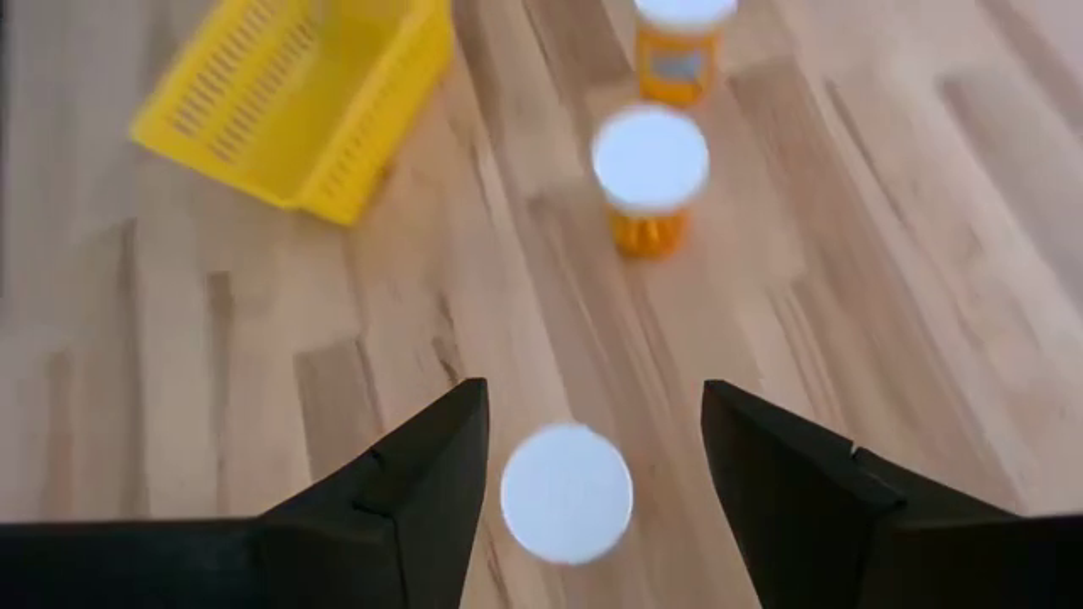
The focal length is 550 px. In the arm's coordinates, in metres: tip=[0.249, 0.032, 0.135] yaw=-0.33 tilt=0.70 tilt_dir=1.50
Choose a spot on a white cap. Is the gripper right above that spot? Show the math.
White cap: at (566, 484)
Where the gripper would land: (646, 446)
Gap right in the picture ~ -0.023 m
Gap up in the picture ~ -0.016 m
Picture right, in the arm's axes = (cos(yaw), sin(yaw)) = (cos(-0.33), sin(-0.33)) = (0.946, -0.324)
Picture up, in the arm's axes = (-sin(yaw), cos(yaw)) = (0.324, 0.946)
Move = gap right * picture right + gap up * picture up = -0.023 * (0.946, -0.324) + (-0.016) * (0.324, 0.946) = (-0.027, -0.008) m
New position = tip + move = (0.249, 0.032) + (-0.027, -0.008) = (0.222, 0.024) m
Length of the move = sqrt((-0.027)**2 + (-0.008)**2) = 0.028 m
Lined up (within 0.02 m)? 0.028 >= 0.02, so no
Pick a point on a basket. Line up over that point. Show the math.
Basket: at (280, 110)
Where the gripper would land: (646, 446)
Gap right in the picture ~ -0.208 m
Gap up in the picture ~ 0.198 m
Picture right, in the arm's axes = (cos(yaw), sin(yaw)) = (cos(-0.33), sin(-0.33)) = (0.946, -0.324)
Picture up, in the arm's axes = (-sin(yaw), cos(yaw)) = (0.324, 0.946)
Move = gap right * picture right + gap up * picture up = -0.208 * (0.946, -0.324) + 0.198 * (0.324, 0.946) = (-0.133, 0.255) m
New position = tip + move = (0.249, 0.032) + (-0.133, 0.255) = (0.116, 0.287) m
Length of the move = sqrt((-0.133)**2 + 0.255**2) = 0.288 m
Lined up before the move (within 0.02 m)? 0.288 >= 0.02, so no
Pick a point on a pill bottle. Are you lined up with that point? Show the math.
Pill bottle: at (679, 27)
Where the gripper would land: (646, 446)
Gap right in the picture ~ 0.026 m
Gap up in the picture ~ 0.168 m
Picture right, in the arm's axes = (cos(yaw), sin(yaw)) = (cos(-0.33), sin(-0.33)) = (0.946, -0.324)
Picture up, in the arm's axes = (-sin(yaw), cos(yaw)) = (0.324, 0.946)
Move = gap right * picture right + gap up * picture up = 0.026 * (0.946, -0.324) + 0.168 * (0.324, 0.946) = (0.079, 0.151) m
New position = tip + move = (0.249, 0.032) + (0.079, 0.151) = (0.328, 0.183) m
Length of the move = sqrt(0.079**2 + 0.151**2) = 0.170 m
Lined up (within 0.02 m)? 0.170 >= 0.02, so no
